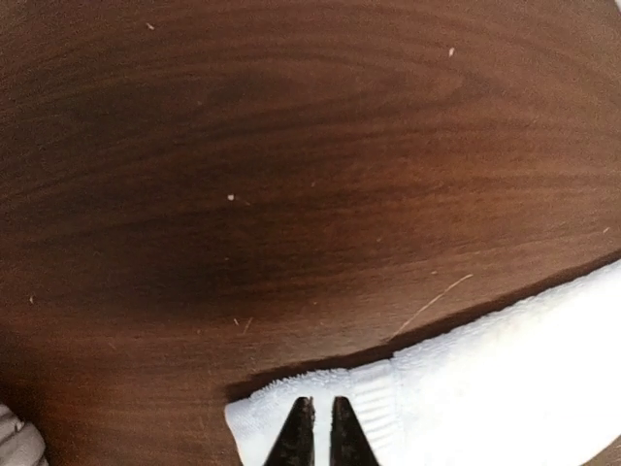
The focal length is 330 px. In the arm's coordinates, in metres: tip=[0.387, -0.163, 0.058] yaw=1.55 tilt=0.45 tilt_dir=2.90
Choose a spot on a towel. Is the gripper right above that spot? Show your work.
Towel: pixel (518, 387)
Spot straight below the gripper: (310, 357)
Error right in the picture ≈ 0.121 m
Error up in the picture ≈ -0.029 m
Picture right, in the arm's axes = (cos(yaw), sin(yaw)) = (cos(1.55), sin(1.55)) = (0.021, 1.000)
Picture up, in the arm's axes = (-sin(yaw), cos(yaw)) = (-1.000, 0.021)
Move = error right * picture right + error up * picture up = 0.121 * (0.021, 1.000) + (-0.029) * (-1.000, 0.021) = (0.032, 0.120) m
Goal = tip + move = (0.387, -0.163) + (0.032, 0.120) = (0.419, -0.043) m
Distance to move = sqrt(0.032^2 + 0.120^2) = 0.124 m
Lined up (within 0.02 m)? 0.124 >= 0.02, so no
